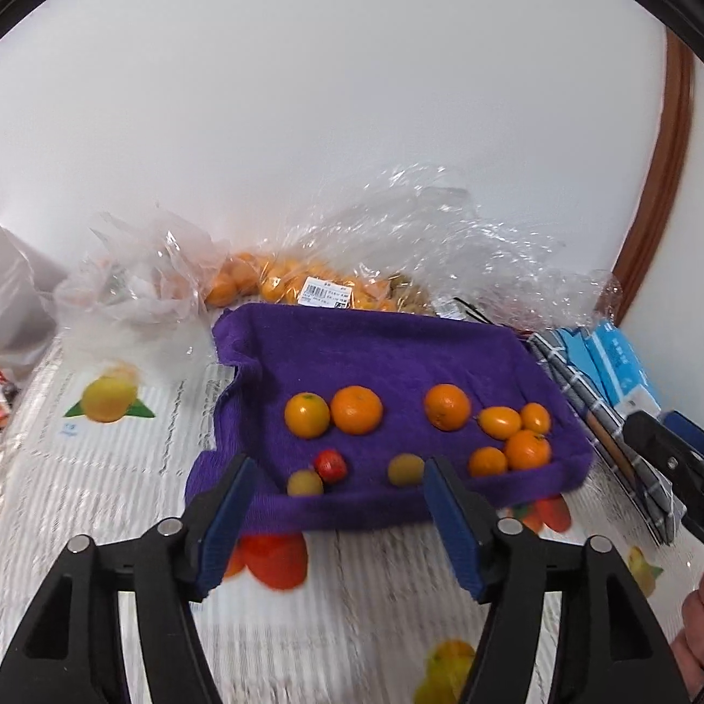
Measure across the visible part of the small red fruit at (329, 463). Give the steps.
Real size: about 2.4 cm
Edges: (322, 451), (339, 481)
Size in the image = sqrt((339 - 322)^2 + (481 - 451)^2) = 34 px
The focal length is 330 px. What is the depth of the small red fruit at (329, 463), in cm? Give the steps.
Distance = focal length * real size / size in the image = 330 * 2.4 / 34 = 23.3 cm
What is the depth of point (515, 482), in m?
0.225
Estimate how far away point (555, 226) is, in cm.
45.7
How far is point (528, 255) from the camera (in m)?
0.387
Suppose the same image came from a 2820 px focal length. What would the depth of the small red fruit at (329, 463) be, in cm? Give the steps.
Distance = focal length * real size / size in the image = 2820 * 2.4 / 34 = 199.1 cm
